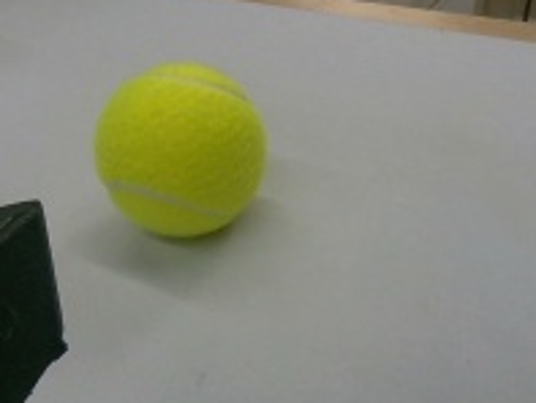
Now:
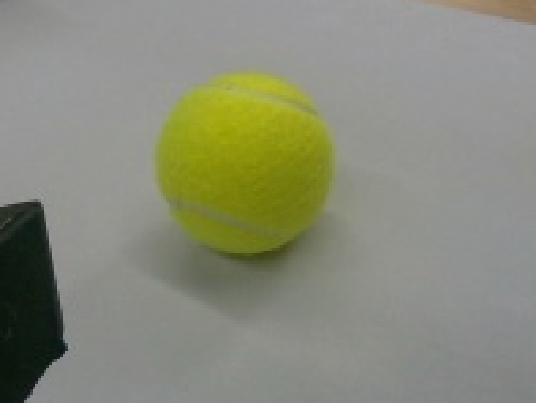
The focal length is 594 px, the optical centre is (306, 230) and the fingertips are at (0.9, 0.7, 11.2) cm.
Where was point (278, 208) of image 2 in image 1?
[210, 183]
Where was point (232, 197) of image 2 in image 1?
[165, 174]
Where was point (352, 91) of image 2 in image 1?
[293, 95]
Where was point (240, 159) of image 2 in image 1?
[170, 136]
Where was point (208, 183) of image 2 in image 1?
[141, 162]
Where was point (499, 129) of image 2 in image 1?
[433, 122]
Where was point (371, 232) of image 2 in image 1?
[307, 215]
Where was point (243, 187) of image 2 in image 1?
[175, 163]
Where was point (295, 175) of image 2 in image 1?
[224, 151]
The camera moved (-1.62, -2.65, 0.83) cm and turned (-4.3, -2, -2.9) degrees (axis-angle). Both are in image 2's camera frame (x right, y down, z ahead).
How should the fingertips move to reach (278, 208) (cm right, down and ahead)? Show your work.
In image 1: (210, 183)
Lens distortion: small
With the camera's turn undone = (210, 183) rotated by (4.3, 2, 2.9) degrees = (234, 134)
Parallax in y = 134 - 208 = -74 px
Pixels from centre = 134 - 230 = -96 px
Depth = (focal length * move down - pixels from centre * move ahead) / parallax = (594 * (-2.65) - (-96) * 0.83) / (-74) = (-1574.1 - (-79.68)) / (-74) = -1494.42 / (-74) = 20.2 cm
Right of the camera = (x - centre x) * depth / focal length = (278 - 306) * 20.2 / 594 = -1.0 cm
Down from the camera = (y - centre y) * depth / focal length = (208 - 230) * 20.2 / 594 = -0.7 cm
Offset = (right, down, depth) - fingertips = (-1.0, -0.7, 20.2) - (0.9, 0.7, 11.2) = (-1.9, -1.4, 9.0) cm
Is that point where the fingertips would close? no
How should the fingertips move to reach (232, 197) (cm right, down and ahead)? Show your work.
In image 1: (165, 174)
Lens distortion: small
With the camera's turn undone = (165, 174) rotated by (4.3, 2, 2.9) degrees = (190, 123)
Parallax in y = 123 - 197 = -74 px
Pixels from centre = 123 - 230 = -107 px
Depth = (focal length * move down - pixels from centre * move ahead) / parallax = (594 * (-2.65) - (-107) * 0.83) / (-74) = (-1574.1 - (-88.81)) / (-74) = -1485.29 / (-74) = 20.1 cm
Right of the camera = (x - centre x) * depth / focal length = (232 - 306) * 20.1 / 594 = -2.5 cm
Down from the camera = (y - centre y) * depth / focal length = (197 - 230) * 20.1 / 594 = -1.1 cm
Offset = (right, down, depth) - fingertips = (-2.5, -1.1, 20.1) - (0.9, 0.7, 11.2) = (-3.4, -1.8, 8.9) cm
Is that point where the fingertips would close? no
